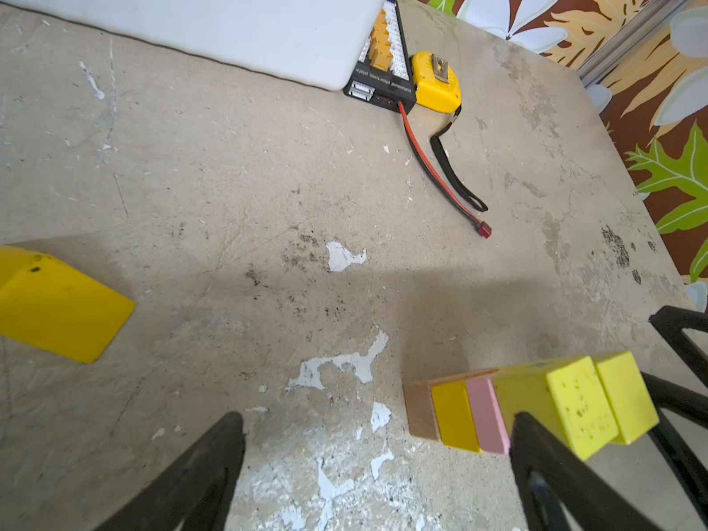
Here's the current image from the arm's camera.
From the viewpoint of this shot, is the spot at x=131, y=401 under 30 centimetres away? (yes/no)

yes

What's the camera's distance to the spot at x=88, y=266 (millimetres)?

156

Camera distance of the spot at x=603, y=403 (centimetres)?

10.9

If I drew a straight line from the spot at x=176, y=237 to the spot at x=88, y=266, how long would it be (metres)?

0.039

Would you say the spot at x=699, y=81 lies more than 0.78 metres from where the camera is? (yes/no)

no

